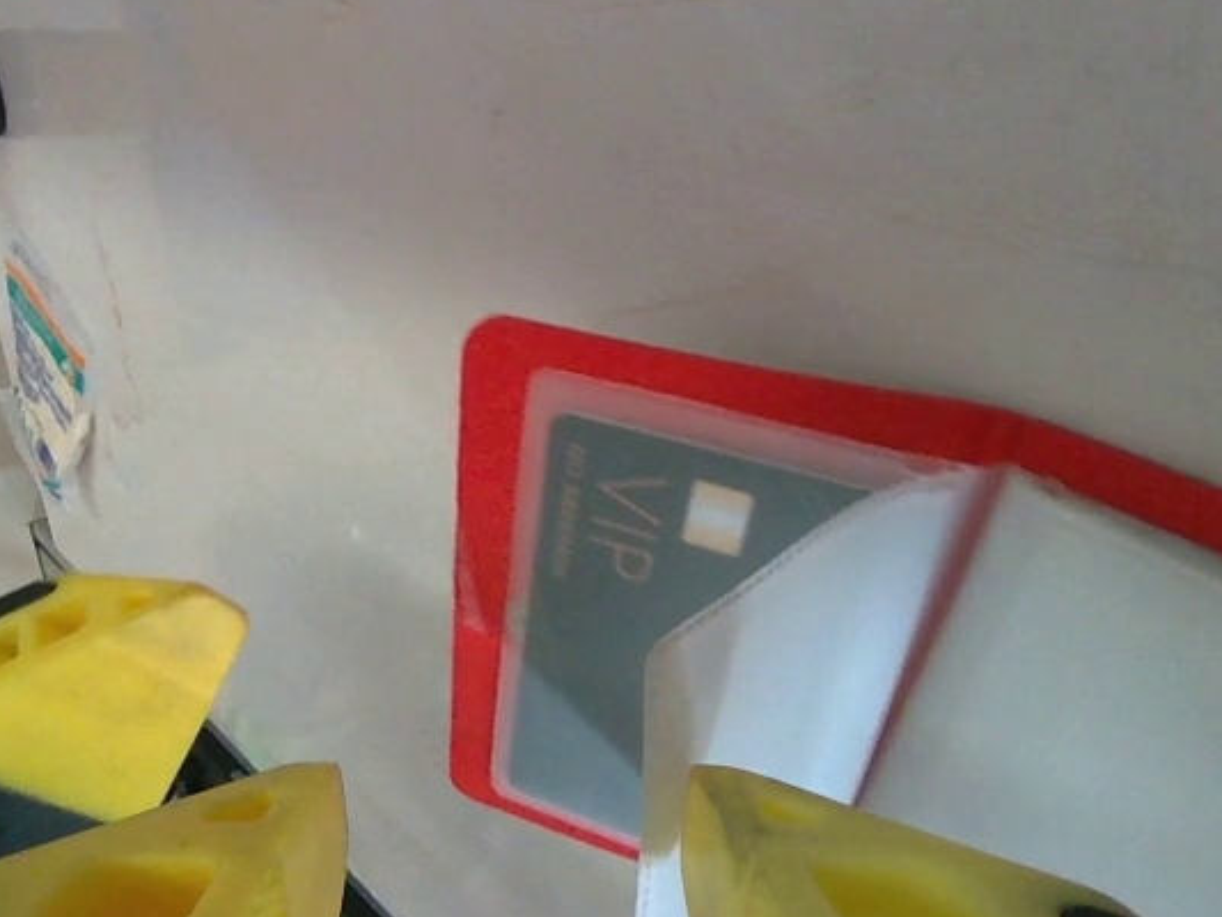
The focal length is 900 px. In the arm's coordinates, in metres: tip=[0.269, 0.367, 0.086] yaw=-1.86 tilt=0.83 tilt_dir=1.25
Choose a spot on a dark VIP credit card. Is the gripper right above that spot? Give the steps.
Dark VIP credit card: at (656, 523)
Spot straight below the gripper: (864, 566)
Gap right in the image ≈ -0.021 m
Gap up in the image ≈ 0.008 m
Image right, in the arm's axes = (cos(yaw), sin(yaw)) = (cos(-1.86), sin(-1.86)) = (-0.285, -0.958)
Image up, in the arm's axes = (-sin(yaw), cos(yaw)) = (0.958, -0.285)
Move = gap right × image right + gap up × image up = -0.021 × (-0.285, -0.958) + 0.008 × (0.958, -0.285) = (0.014, 0.018) m
Target = tip + move = (0.269, 0.367) + (0.014, 0.018) = (0.283, 0.385) m
Distance to move = √(0.014² + 0.018²) = 0.023 m
Lined up (within 0.02 m)? 0.023 ≥ 0.02, so no
